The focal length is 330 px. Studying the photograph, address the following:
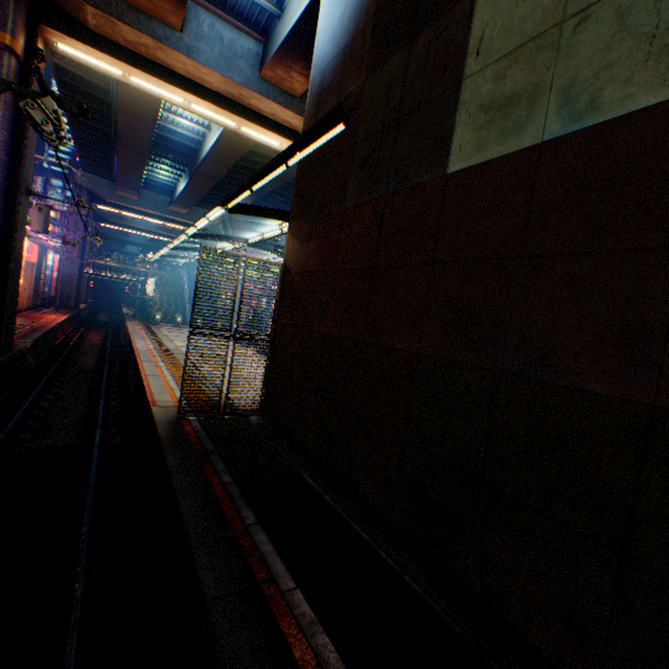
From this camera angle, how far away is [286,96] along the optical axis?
52.8ft

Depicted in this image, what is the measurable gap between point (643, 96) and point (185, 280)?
4861cm

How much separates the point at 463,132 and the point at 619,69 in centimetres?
201

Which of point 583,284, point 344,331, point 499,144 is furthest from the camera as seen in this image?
point 344,331

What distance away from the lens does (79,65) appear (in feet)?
63.7

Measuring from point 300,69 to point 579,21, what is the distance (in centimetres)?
1374

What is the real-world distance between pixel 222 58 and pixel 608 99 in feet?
53.1

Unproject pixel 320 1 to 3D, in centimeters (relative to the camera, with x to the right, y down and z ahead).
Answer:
(-48, -1123, 1128)

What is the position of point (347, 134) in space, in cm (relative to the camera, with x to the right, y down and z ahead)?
(32, -497, 830)

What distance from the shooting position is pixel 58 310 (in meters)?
33.3

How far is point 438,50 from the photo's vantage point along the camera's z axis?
6016 millimetres

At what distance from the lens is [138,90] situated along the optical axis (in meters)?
16.5

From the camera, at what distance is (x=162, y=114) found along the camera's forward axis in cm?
2302

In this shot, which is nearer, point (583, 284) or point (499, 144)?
point (583, 284)

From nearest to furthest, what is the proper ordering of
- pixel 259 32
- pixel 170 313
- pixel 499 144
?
pixel 499 144, pixel 259 32, pixel 170 313

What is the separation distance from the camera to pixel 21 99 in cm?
530

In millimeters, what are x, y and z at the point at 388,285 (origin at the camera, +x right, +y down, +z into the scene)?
(1041, -940, 6469)

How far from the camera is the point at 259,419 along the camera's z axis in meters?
10.2

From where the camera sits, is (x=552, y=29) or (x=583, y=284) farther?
(x=552, y=29)

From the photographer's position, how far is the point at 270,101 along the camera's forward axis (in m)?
15.8

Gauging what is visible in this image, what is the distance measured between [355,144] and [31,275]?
32.9m

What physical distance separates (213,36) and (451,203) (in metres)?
15.3

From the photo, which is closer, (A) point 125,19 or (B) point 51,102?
(B) point 51,102
